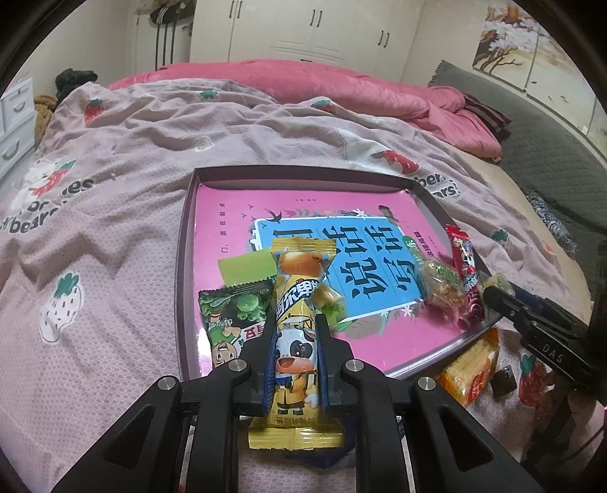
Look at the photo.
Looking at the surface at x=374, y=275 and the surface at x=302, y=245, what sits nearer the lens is the surface at x=302, y=245.
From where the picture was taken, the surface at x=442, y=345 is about 6.7 inches away.
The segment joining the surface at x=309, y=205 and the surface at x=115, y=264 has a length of 8.1 inches.
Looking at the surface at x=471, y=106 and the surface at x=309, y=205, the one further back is the surface at x=471, y=106.
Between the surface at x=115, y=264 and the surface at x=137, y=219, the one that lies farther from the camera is the surface at x=137, y=219.
